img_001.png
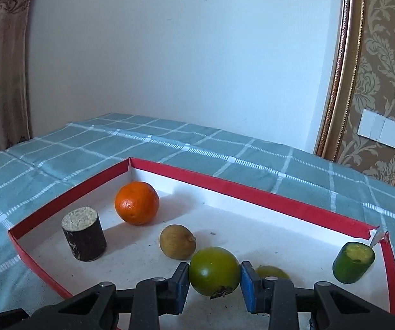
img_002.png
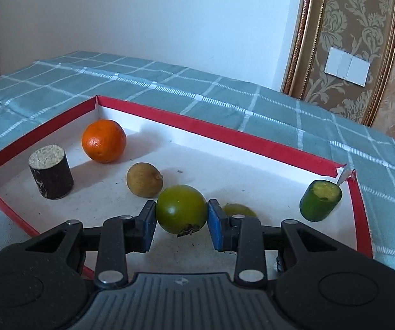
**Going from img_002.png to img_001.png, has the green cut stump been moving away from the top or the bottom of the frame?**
The top

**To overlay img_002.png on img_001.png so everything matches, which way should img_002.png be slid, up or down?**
Down

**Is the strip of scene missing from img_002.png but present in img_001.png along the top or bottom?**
Top

